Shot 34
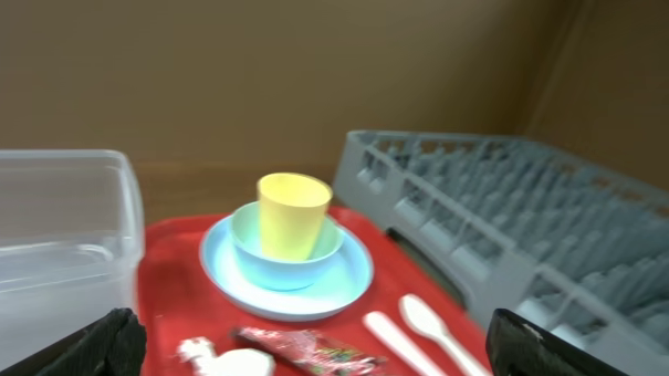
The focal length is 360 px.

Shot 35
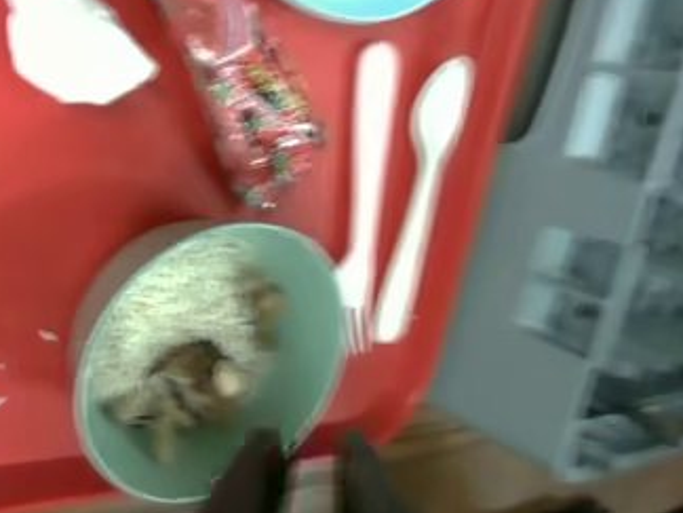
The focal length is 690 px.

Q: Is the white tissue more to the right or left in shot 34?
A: Left.
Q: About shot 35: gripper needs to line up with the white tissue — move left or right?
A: Left.
